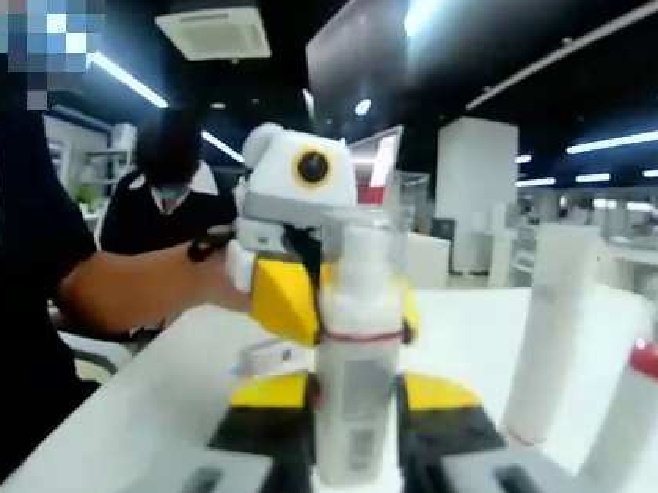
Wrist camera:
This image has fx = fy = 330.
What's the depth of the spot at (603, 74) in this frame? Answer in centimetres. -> 234.6
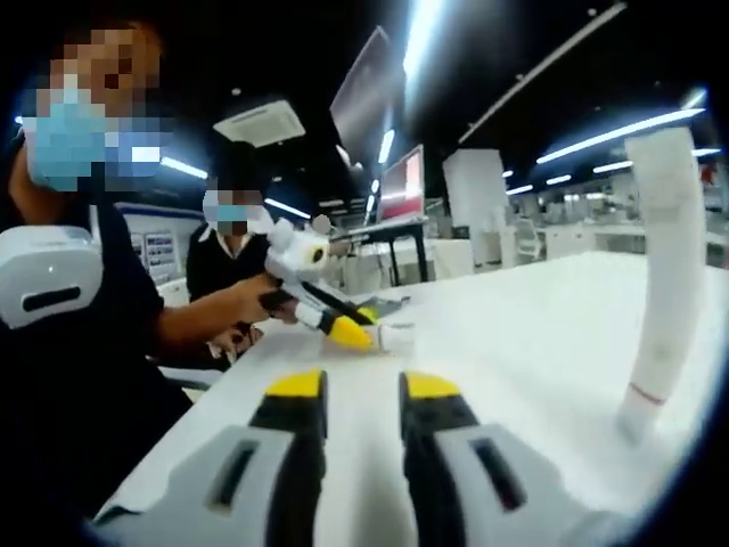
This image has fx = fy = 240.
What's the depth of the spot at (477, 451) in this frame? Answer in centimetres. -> 5.1
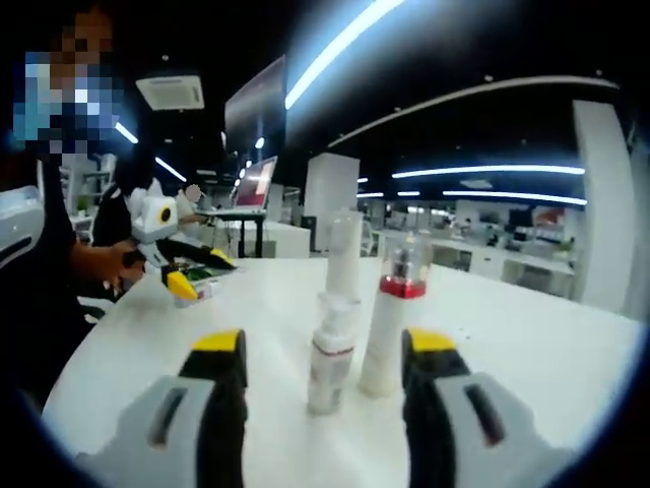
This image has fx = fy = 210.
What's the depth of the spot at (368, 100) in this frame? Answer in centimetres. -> 268.4
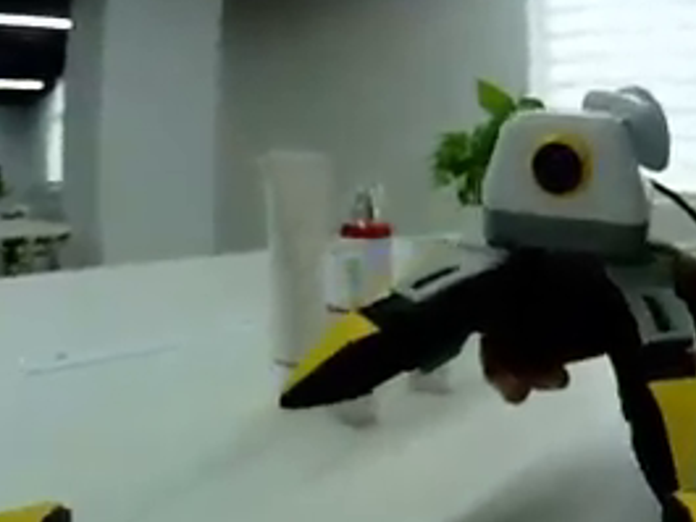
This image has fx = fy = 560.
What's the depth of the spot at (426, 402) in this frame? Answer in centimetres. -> 42.1
